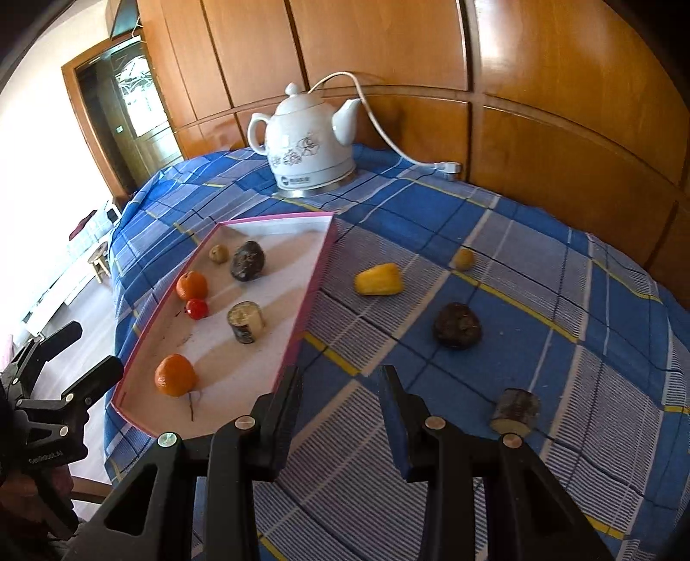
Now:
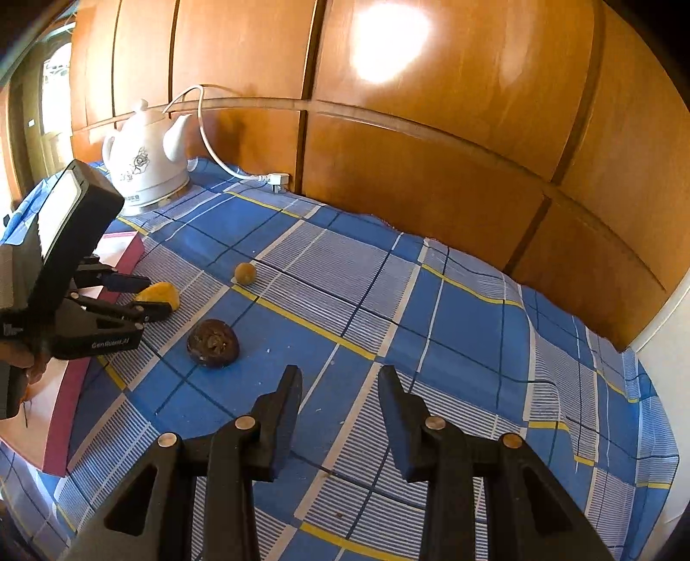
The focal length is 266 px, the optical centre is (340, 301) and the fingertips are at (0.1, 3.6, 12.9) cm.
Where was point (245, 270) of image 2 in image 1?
[467, 256]
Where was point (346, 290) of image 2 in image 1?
[546, 279]
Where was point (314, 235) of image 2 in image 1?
[505, 225]
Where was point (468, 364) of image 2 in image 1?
[632, 351]
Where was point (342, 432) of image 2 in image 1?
[561, 405]
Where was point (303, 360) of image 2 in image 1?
[530, 342]
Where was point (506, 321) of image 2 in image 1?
[652, 315]
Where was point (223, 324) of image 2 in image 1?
[467, 307]
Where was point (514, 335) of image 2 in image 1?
[658, 328]
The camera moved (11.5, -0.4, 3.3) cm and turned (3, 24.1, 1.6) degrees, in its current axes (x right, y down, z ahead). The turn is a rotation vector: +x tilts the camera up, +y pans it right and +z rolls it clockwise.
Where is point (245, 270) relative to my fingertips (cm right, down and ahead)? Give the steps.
Same point in image 1: (467, 256)
Lens distortion: too large to triangulate
Depth ≈ 26.0 cm
Right of the camera ≈ -9.7 cm
Down from the camera ≈ -3.2 cm
Offset = (right, down, depth) - fingertips = (-9.7, -3.2, 26.0) - (0.1, 3.6, 12.9) = (-9.8, -6.8, 13.1) cm
Is that point where the fingertips would close? no
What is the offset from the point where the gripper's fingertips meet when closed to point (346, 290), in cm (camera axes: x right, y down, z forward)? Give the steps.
Same point in image 1: (546, 279)
Lens distortion: too large to triangulate
Depth ≈ 28.6 cm
Right of the camera = (x - centre x) * depth / focal length = (346 - 340) * 28.6 / 266 = 0.6 cm
Down from the camera = (y - centre y) * depth / focal length = (290 - 301) * 28.6 / 266 = -1.2 cm
Offset = (right, down, depth) - fingertips = (0.6, -1.2, 28.6) - (0.1, 3.6, 12.9) = (0.5, -4.8, 15.7) cm
Is that point where the fingertips would close? no
